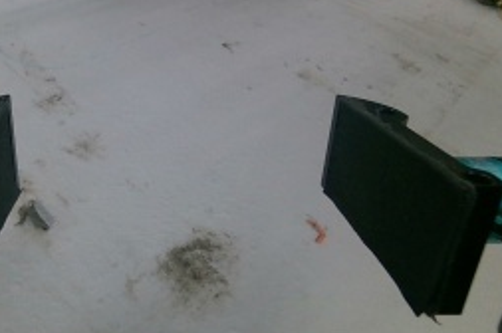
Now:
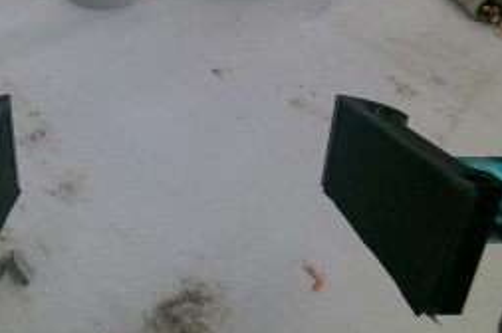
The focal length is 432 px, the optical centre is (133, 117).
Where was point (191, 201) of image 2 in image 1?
[201, 161]
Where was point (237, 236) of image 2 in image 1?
[244, 193]
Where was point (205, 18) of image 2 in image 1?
out of view
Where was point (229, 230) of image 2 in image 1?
[237, 188]
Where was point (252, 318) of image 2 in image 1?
[259, 264]
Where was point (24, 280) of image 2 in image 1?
[45, 226]
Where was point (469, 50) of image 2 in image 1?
[473, 31]
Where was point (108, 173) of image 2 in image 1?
[122, 134]
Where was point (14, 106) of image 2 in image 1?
[32, 72]
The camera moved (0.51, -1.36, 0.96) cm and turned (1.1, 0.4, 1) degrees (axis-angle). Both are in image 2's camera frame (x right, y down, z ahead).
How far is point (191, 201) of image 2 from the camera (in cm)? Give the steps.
In image 1: (201, 161)
Lens distortion: small
With the camera's turn undone = (201, 161) rotated by (-1.1, -0.4, -1) degrees = (199, 168)
Parallax in y = 168 - 201 = -33 px
Pixels from centre = 168 - 117 = 51 px
Depth = (focal length * move down - pixels from centre * move ahead) / parallax = (432 * (-1.36) - 51 * 0.96) / (-33) = (-587.52 - 48.96) / (-33) = -636.48 / (-33) = 19.3 cm
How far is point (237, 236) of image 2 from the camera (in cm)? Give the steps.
In image 1: (244, 193)
Lens distortion: small
With the camera's turn undone = (244, 193) rotated by (-1.1, -0.4, -1) degrees = (243, 200)
Parallax in y = 200 - 236 = -36 px
Pixels from centre = 200 - 117 = 83 px
Depth = (focal length * move down - pixels from centre * move ahead) / parallax = (432 * (-1.36) - 83 * 0.96) / (-36) = (-587.52 - 79.68) / (-36) = -667.2 / (-36) = 18.5 cm
